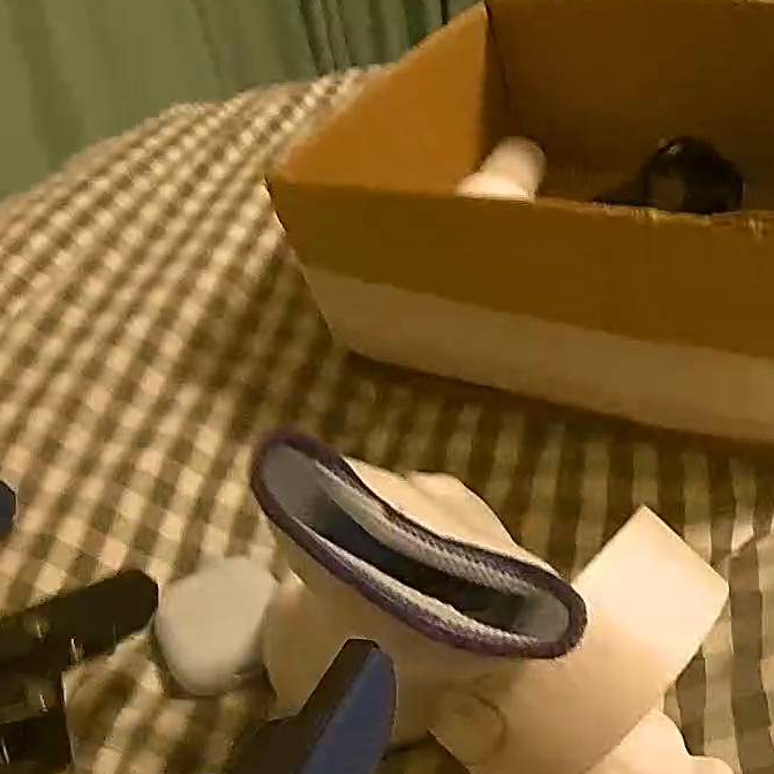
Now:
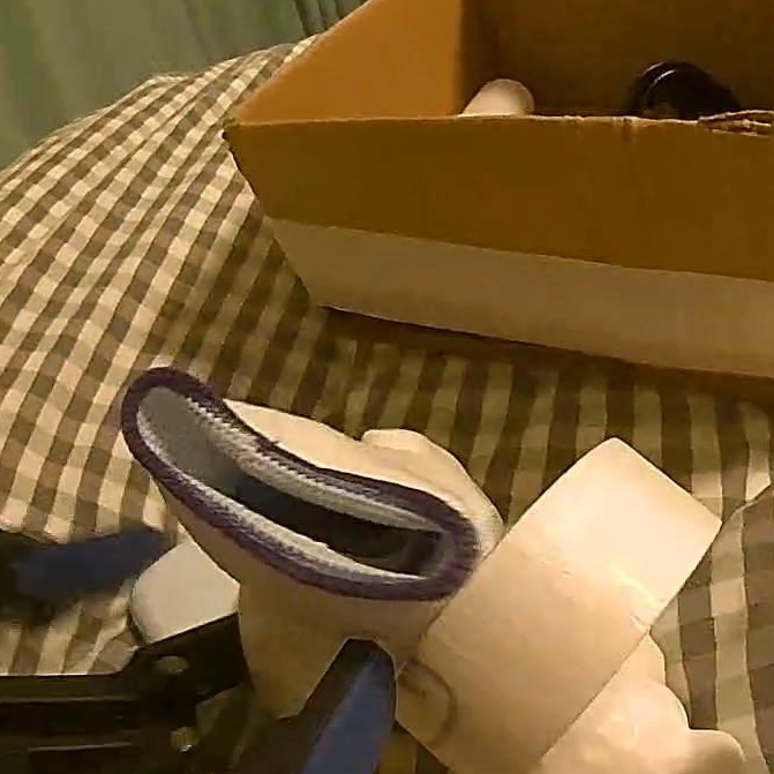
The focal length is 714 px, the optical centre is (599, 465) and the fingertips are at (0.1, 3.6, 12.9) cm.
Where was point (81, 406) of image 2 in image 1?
[109, 428]
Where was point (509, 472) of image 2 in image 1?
[519, 515]
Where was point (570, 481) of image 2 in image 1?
[614, 550]
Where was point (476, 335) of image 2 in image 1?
[492, 387]
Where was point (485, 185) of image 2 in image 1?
[509, 259]
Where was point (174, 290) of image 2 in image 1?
[202, 320]
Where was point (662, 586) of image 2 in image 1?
[688, 640]
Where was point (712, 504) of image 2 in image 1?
[704, 554]
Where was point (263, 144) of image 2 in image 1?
[302, 202]
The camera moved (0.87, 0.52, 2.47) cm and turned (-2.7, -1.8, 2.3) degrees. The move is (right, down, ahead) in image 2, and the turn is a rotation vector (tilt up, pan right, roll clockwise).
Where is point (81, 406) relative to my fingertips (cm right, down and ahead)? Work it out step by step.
Same point in image 1: (109, 428)
Lens distortion: too large to triangulate
Depth ≈ 21.9 cm
Right of the camera ≈ -19.8 cm
Down from the camera ≈ -2.3 cm
From the fingertips = (right, down, depth) - fingertips = (-19.8, -2.3, 21.9) - (0.1, 3.6, 12.9) = (-19.9, -5.9, 9.0) cm
Between the fingers? no
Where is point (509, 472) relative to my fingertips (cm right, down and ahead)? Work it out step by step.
Same point in image 1: (519, 515)
Lens distortion: small
Without the rotation = (519, 515) rotated by (2.7, 1.8, -2.3) degrees = (543, 484)
Parallax in x = 543 - 509 = 34 px
Pixels from centre = 543 - 599 = -56 px
Depth = (focal length × move right - pixels from centre × move ahead) / parallax = (714 × 0.87 - (-56) × 2.47) / 34 = (621.18 - (-138.32)) / 34 = 759.5 / 34 = 22.3 cm
Right of the camera = (x - centre x) × depth / focal length = (509 - 599) × 22.3 / 714 = -2.8 cm
Down from the camera = (y - centre y) × depth / focal length = (472 - 465) × 22.3 / 714 = 0.2 cm
From the fingertips = (right, down, depth) - fingertips = (-2.8, 0.2, 22.3) - (0.1, 3.6, 12.9) = (-2.9, -3.4, 9.4) cm
Between the fingers? no
